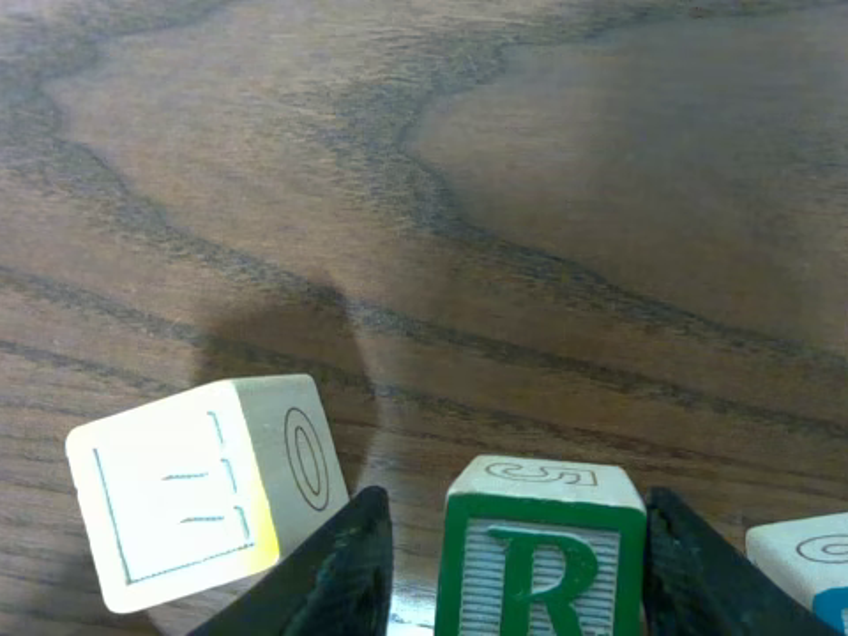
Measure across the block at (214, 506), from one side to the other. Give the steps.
True size ~ 3.0 cm
Edge pixels: (179, 395), (237, 578)
Apparent size = sqrt((237 - 179)**2 + (578 - 395)**2) = 192 px
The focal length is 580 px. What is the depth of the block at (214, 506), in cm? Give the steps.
Distance = focal length * true size / apparent size = 580 * 3.0 / 192 = 9.1 cm
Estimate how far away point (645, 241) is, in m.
0.116
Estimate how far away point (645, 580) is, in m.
0.081
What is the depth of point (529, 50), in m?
0.120
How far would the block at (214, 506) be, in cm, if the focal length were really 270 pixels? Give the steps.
Distance = focal length * true size / apparent size = 270 * 3.0 / 192 = 4.2 cm
